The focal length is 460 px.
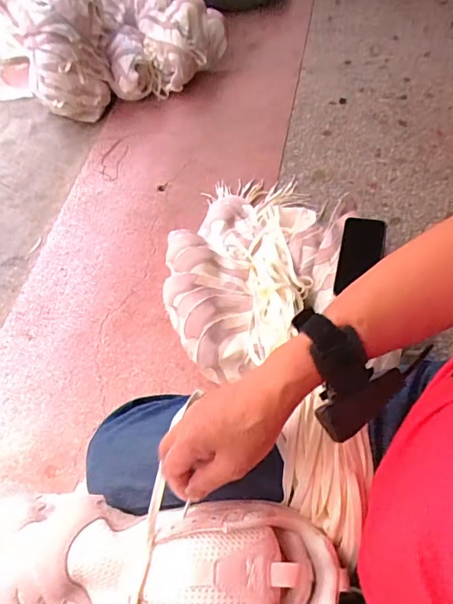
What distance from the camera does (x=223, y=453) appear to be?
331 mm

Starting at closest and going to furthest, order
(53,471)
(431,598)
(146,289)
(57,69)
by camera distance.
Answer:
1. (431,598)
2. (53,471)
3. (146,289)
4. (57,69)

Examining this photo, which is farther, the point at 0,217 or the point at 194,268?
the point at 0,217

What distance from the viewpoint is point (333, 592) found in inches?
14.26

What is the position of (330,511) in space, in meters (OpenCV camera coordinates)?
(0.087, 0.175, 0.385)

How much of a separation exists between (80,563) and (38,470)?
1.765 feet

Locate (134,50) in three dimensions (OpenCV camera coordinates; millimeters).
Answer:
(-261, -715, 1287)

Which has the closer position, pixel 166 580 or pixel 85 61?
pixel 166 580

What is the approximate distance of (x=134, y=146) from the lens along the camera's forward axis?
4.102 feet

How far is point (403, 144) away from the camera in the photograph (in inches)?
48.98

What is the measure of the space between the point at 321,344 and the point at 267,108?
3.874ft

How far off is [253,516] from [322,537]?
0.068 m

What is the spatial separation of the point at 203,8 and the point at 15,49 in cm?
57.0

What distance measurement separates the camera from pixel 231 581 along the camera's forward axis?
1.126 feet

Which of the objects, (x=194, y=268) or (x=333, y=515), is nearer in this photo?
(x=333, y=515)

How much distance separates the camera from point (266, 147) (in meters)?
1.258

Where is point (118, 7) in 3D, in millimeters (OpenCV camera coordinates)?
(-330, -901, 1384)

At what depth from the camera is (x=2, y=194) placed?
1207mm

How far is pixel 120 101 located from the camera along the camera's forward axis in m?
1.311

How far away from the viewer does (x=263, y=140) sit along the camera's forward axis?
126.6 centimetres

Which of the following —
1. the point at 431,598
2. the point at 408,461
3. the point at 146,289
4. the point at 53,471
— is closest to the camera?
the point at 431,598

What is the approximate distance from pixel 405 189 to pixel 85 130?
88.4cm

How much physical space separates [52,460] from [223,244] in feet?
1.670
